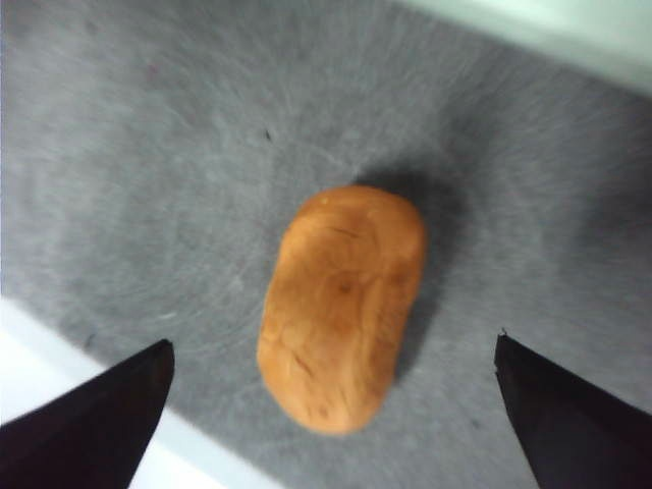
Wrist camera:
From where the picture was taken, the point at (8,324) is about 0.254 m away.
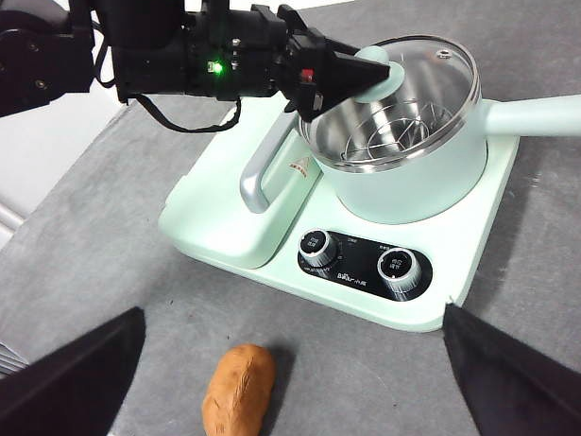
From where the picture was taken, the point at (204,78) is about 0.312 m away.
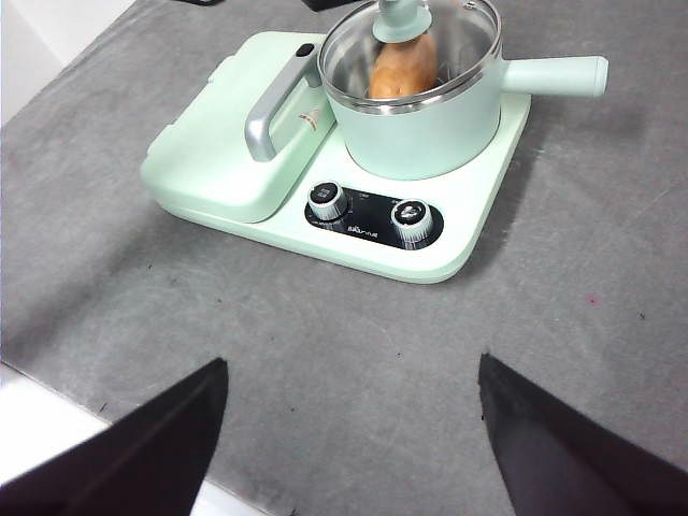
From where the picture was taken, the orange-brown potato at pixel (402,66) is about 0.412 m away.
